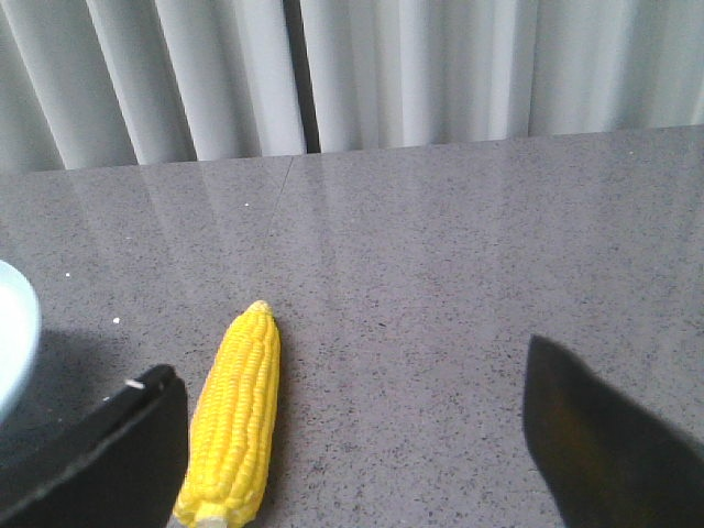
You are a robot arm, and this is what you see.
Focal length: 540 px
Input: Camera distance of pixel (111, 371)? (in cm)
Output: approx. 42.2 centimetres
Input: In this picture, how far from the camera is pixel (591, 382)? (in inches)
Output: approx. 3.8 inches
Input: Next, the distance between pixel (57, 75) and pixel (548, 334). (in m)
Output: approx. 0.678 metres
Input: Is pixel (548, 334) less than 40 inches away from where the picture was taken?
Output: yes
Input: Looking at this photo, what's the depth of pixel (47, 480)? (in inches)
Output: approx. 2.9 inches
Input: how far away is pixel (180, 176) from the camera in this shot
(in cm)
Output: approx. 72.6 centimetres
